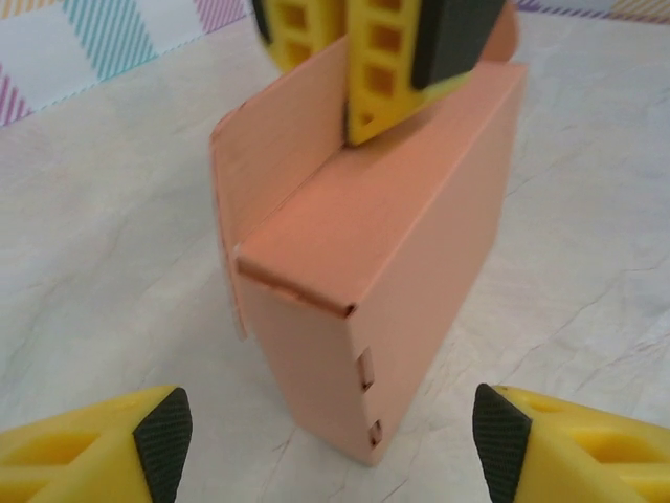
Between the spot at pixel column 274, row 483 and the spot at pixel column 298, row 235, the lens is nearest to the spot at pixel column 298, row 235.
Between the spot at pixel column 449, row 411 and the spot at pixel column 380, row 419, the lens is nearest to the spot at pixel column 380, row 419.
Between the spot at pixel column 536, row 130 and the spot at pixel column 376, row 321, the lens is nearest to the spot at pixel column 376, row 321.
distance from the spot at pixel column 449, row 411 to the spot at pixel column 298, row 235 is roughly 11.7 centimeters
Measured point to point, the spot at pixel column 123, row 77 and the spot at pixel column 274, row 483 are 49.7 centimeters apart.
